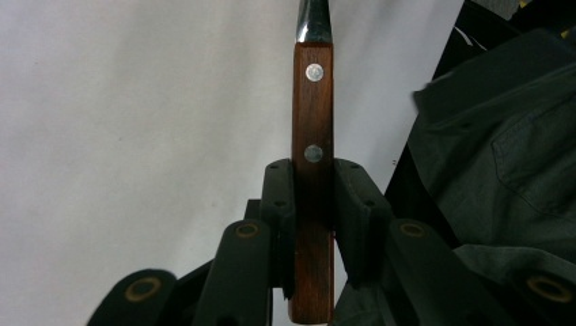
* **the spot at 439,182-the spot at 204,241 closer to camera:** spot at 204,241
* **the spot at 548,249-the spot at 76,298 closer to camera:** spot at 76,298
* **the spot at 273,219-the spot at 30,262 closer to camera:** spot at 273,219
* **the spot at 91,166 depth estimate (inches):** 5.7
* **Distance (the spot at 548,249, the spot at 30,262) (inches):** 12.7
